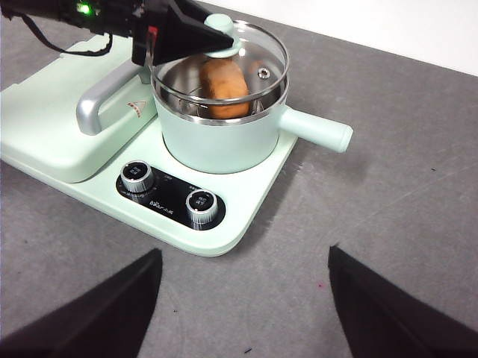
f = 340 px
Looking at the orange-brown potato at (x=225, y=86), you'd find the gripper off to the right in this shot.
Increasing the gripper's distance from the steamer at (x=216, y=138) requires a lateral move to the right.
